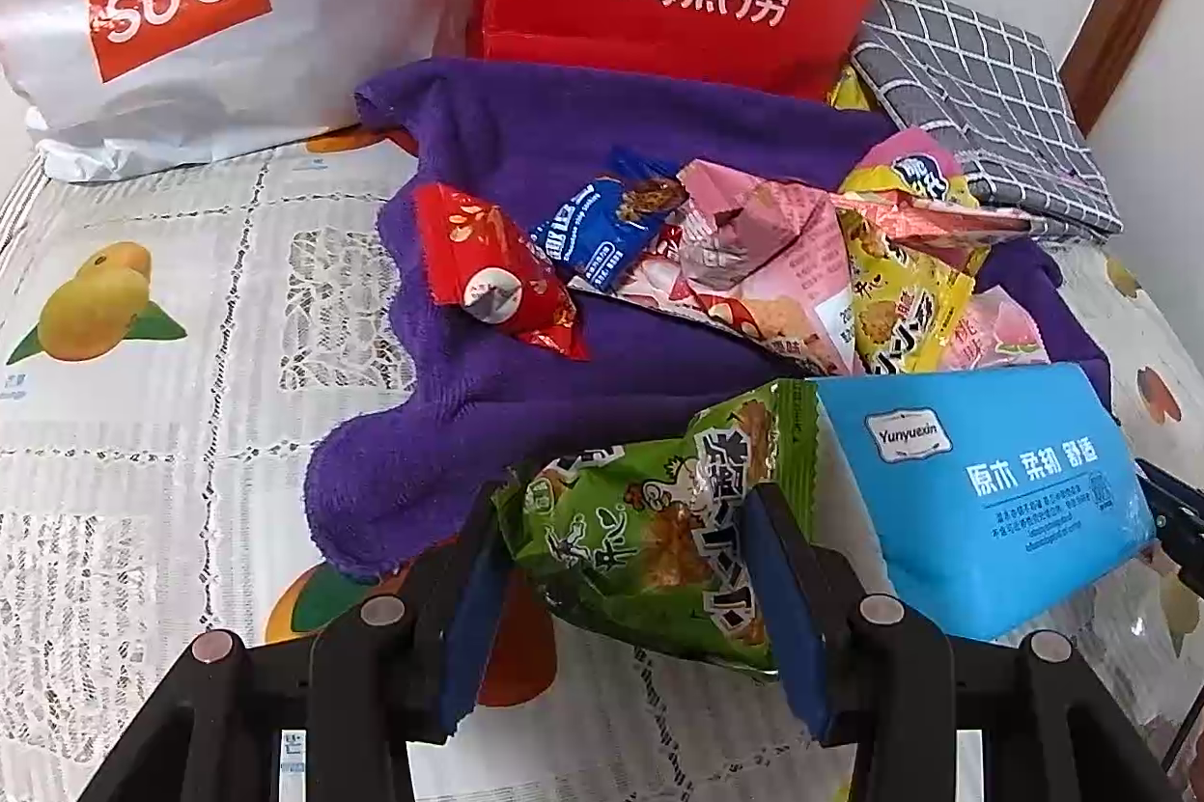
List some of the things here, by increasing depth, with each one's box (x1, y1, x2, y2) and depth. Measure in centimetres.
1. purple towel: [305, 60, 892, 577], 14.1 cm
2. blue tissue pack: [816, 364, 1155, 641], 14.1 cm
3. red snack packet: [415, 182, 587, 359], 17.4 cm
4. pink snack bag: [610, 160, 862, 374], 18.7 cm
5. blue snack packet: [530, 148, 687, 291], 21.7 cm
6. yellow snack bag: [838, 210, 974, 373], 21.9 cm
7. red snack packet: [830, 192, 1032, 254], 23.3 cm
8. pink snack bag: [939, 287, 1050, 371], 23.7 cm
9. purple towel: [976, 238, 1111, 412], 29.2 cm
10. yellow snack bag: [826, 64, 876, 111], 36.6 cm

